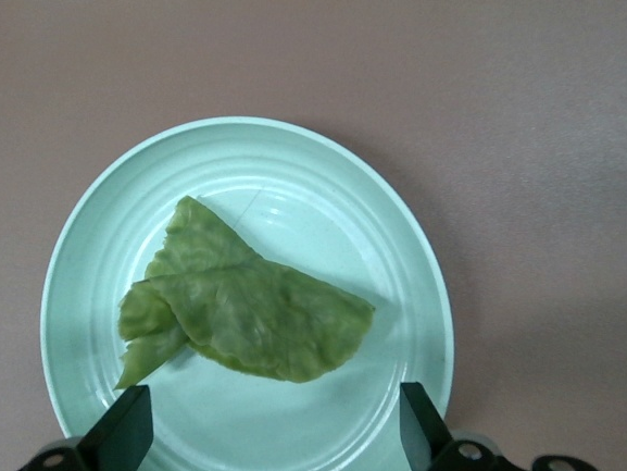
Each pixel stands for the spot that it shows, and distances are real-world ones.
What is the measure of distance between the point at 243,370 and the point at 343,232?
2.99 inches

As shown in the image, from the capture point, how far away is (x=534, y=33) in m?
0.19

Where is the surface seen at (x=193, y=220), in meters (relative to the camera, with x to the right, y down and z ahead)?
(-0.058, -0.007, 0.201)

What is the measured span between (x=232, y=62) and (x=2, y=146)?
156 mm

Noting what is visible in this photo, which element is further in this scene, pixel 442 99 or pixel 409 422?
pixel 442 99

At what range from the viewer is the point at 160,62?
0.750 ft

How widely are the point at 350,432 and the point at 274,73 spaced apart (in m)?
0.18

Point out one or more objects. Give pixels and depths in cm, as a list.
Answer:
- mint plate (410, 258): 17.7 cm
- lettuce (242, 311): 17.4 cm

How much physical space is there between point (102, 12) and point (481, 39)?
0.21 m

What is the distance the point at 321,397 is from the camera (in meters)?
0.20

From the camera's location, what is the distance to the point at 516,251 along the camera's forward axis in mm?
186

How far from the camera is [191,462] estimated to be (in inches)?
8.27

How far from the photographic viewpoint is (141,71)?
0.23m

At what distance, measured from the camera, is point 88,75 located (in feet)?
0.79

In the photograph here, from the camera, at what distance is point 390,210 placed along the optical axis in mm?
175

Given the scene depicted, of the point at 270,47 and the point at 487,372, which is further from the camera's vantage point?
the point at 270,47

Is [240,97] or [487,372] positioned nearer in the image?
[487,372]

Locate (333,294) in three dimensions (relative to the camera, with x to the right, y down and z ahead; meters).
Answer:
(0.008, 0.026, 0.184)
